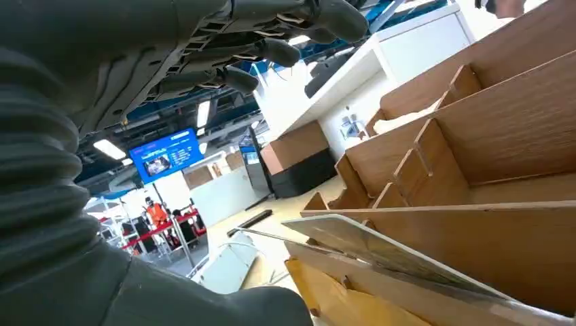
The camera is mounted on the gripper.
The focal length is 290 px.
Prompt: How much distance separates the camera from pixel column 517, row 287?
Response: Looks like 3.8 in.

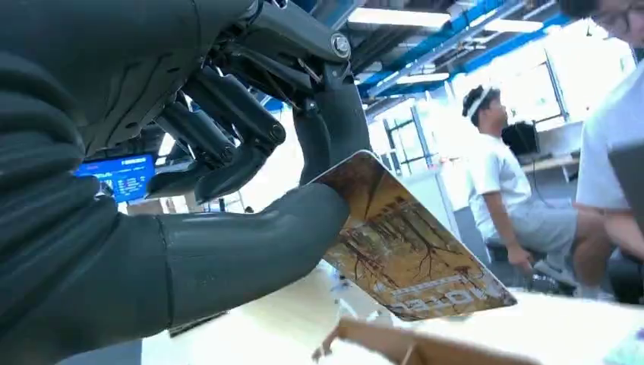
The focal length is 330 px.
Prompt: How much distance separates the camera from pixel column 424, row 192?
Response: Looks like 23.1 in.

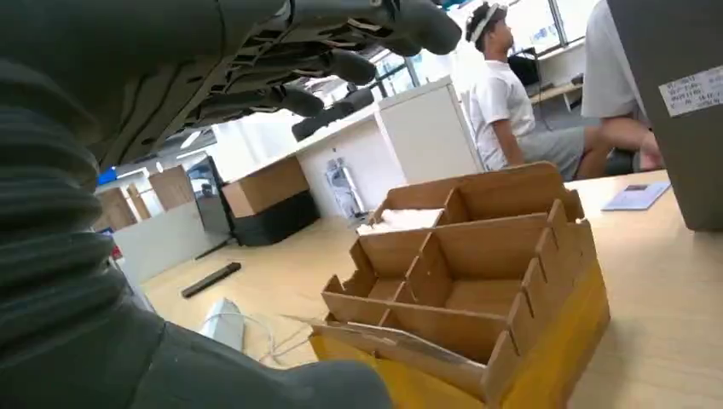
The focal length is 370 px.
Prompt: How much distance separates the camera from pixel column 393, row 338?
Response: Looks like 9.7 in.

